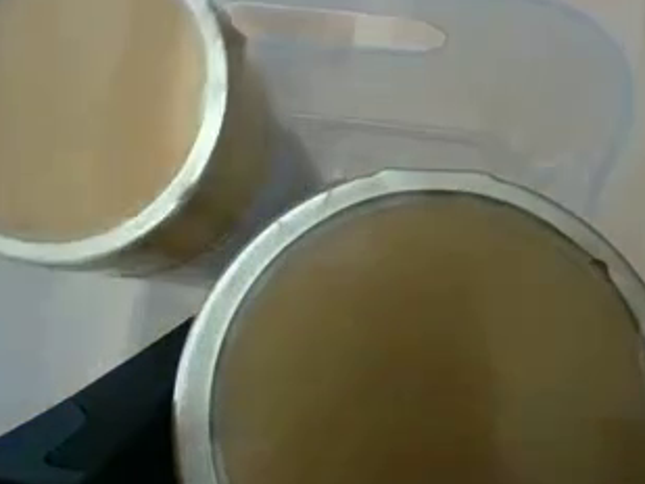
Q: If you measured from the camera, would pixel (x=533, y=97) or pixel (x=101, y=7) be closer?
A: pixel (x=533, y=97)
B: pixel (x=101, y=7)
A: B: pixel (x=101, y=7)
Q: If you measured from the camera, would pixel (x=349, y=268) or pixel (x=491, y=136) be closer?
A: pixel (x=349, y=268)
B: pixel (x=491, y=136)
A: A: pixel (x=349, y=268)
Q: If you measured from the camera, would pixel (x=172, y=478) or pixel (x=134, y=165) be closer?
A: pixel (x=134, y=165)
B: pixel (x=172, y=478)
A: B: pixel (x=172, y=478)
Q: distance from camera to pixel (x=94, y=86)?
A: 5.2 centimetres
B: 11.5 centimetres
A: B: 11.5 centimetres
